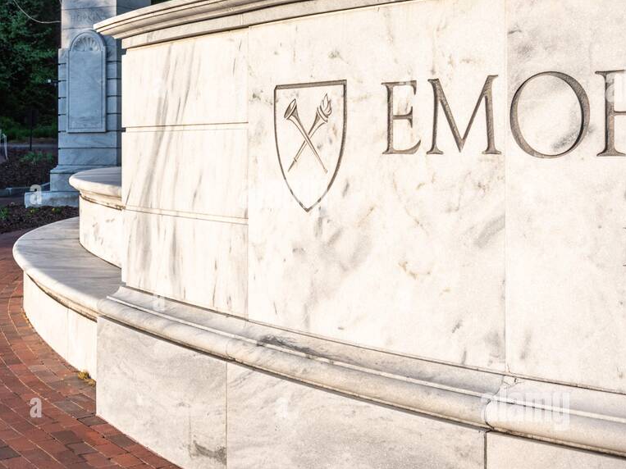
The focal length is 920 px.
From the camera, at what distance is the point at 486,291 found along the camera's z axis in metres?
3.26

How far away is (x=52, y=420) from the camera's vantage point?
5120mm

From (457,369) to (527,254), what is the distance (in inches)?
20.0

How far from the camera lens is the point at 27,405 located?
5382mm

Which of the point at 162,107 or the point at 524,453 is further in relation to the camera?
the point at 162,107

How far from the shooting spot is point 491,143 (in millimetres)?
3247

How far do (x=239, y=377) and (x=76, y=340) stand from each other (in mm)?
2313

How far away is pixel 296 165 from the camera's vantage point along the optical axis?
3945mm

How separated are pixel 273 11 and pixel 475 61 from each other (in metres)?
1.12

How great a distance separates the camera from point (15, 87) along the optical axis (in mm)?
39988

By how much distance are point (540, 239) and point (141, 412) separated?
8.29ft

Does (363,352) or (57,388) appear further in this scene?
(57,388)

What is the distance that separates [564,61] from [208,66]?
78.3 inches

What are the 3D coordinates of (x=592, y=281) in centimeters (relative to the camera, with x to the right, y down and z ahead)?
(91, 15, 302)

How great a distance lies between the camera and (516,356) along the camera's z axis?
3.19 meters

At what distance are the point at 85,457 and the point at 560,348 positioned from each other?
2.57 metres

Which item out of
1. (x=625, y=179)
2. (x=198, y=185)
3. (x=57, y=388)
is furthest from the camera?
(x=57, y=388)

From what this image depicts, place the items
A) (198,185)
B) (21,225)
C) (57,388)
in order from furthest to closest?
(21,225) > (57,388) > (198,185)

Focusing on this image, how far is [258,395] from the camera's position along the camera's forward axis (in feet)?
13.2

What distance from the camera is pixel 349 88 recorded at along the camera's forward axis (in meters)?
3.71

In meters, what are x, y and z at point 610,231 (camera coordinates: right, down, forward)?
(0.96, -0.01, 2.98)

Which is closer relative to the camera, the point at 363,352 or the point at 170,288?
the point at 363,352

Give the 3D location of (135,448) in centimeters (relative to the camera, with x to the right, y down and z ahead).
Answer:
(-92, 111, 474)
